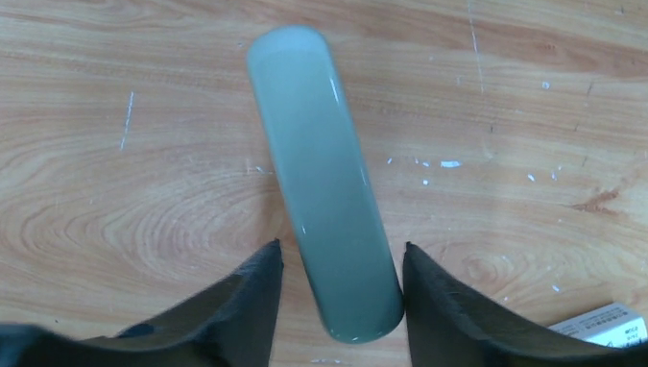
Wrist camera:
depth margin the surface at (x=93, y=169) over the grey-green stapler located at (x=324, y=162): 4 centimetres
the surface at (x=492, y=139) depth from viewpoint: 18 centimetres
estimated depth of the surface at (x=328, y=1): 17 centimetres
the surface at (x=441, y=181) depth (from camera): 18 centimetres
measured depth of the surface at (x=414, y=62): 17 centimetres
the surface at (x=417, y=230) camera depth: 18 centimetres
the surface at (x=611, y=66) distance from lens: 18 centimetres
